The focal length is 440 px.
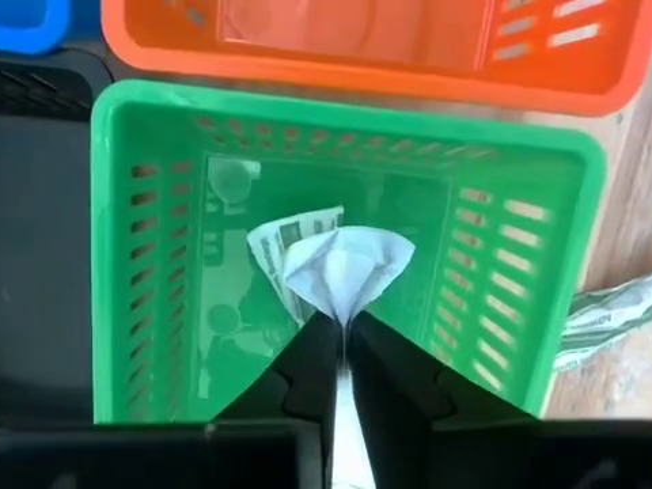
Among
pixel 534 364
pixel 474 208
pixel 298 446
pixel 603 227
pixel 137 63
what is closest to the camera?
pixel 298 446

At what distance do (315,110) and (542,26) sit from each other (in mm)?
72

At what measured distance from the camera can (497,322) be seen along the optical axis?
0.414 ft

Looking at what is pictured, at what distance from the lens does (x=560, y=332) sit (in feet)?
0.357

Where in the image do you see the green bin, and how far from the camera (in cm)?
(132, 122), 9.5 cm

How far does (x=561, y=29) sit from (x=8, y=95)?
0.155 metres

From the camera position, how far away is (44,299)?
151 mm

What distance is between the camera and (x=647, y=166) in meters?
0.158

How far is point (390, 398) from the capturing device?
73mm

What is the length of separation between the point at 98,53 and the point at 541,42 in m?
0.110

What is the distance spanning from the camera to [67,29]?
0.274ft

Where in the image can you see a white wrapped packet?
(340,270)

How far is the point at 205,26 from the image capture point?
0.126 m

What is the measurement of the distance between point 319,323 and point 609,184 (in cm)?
12.3

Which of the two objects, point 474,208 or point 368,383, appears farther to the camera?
point 474,208

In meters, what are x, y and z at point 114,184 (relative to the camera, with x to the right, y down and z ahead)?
(-0.046, -0.013, 0.094)

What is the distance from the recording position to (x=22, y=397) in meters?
0.159

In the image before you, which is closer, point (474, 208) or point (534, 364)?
point (534, 364)

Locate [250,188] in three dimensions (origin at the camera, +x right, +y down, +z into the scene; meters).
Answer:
(-0.025, -0.019, 0.146)
